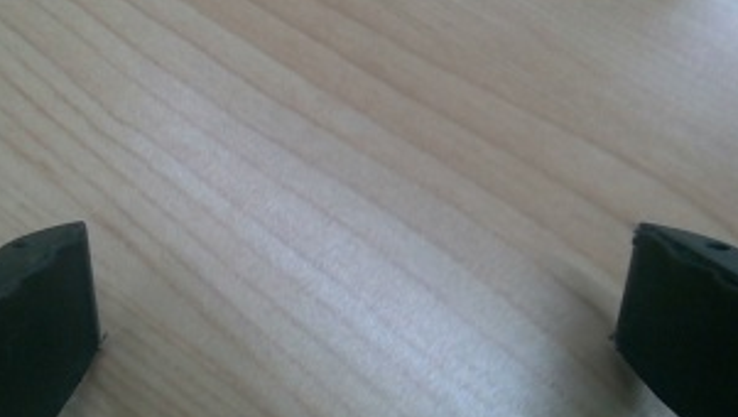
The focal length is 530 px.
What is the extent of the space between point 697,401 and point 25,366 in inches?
3.44

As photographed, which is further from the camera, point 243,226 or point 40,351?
point 243,226

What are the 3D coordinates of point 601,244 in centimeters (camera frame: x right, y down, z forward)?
(4.6, 0.7, 11.1)

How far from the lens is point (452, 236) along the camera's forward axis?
0.109 m

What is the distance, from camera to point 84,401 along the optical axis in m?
0.089

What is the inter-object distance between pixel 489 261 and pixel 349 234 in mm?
28

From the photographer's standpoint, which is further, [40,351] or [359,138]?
[359,138]

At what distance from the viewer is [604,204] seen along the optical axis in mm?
115

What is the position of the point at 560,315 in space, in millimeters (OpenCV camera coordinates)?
(35, 20, 104)

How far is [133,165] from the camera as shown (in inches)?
4.30

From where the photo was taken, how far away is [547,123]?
0.123 metres

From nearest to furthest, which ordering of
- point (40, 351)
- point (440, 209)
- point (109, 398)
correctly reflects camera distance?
point (40, 351) → point (109, 398) → point (440, 209)

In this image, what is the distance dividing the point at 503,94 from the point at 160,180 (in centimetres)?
7.9

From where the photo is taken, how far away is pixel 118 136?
112 millimetres

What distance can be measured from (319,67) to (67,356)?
0.082 meters

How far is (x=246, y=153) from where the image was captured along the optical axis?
0.113m

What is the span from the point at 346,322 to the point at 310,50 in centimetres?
6.6

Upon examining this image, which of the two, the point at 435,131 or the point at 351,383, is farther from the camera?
the point at 435,131

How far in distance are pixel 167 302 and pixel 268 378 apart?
0.079ft

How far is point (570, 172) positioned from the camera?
0.387 ft

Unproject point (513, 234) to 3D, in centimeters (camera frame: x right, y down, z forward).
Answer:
(2.8, 0.5, 11.0)

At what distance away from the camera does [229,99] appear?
0.390 ft

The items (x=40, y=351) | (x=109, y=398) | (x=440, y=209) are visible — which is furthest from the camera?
(x=440, y=209)
